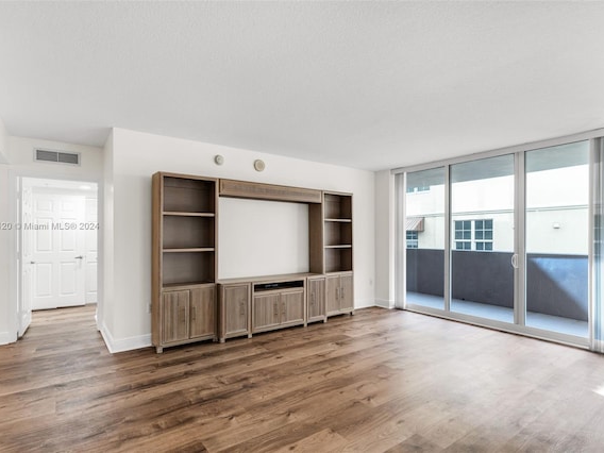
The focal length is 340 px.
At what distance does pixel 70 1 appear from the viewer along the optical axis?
5.91 feet

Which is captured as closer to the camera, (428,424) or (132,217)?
(428,424)

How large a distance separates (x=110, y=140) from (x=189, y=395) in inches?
119

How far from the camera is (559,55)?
2280 millimetres

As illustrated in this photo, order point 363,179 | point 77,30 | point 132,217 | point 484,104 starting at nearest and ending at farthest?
point 77,30 < point 484,104 < point 132,217 < point 363,179

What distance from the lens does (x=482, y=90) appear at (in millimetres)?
2843

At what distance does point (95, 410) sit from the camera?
2.52 metres

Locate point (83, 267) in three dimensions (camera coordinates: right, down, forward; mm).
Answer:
(-4205, 788, 6580)

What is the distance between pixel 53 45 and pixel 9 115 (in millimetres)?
1793

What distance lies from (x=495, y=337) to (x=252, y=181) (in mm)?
3823

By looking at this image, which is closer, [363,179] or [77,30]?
[77,30]

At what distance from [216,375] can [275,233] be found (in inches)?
96.3

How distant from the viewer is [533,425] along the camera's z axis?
2.33 meters

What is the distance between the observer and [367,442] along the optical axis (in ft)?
7.03

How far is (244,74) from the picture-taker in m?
2.61

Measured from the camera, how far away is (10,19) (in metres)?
1.94

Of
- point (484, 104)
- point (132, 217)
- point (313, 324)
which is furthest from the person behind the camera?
point (313, 324)

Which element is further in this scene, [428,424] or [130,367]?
[130,367]

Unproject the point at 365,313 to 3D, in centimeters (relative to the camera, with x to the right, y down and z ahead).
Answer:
(107, 146, 576)

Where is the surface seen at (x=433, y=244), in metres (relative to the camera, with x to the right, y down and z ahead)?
(2.20, 0.29, 5.70)

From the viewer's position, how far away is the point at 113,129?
382 cm

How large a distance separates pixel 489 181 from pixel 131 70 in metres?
4.69

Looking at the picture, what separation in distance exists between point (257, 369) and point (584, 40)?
3.55 metres
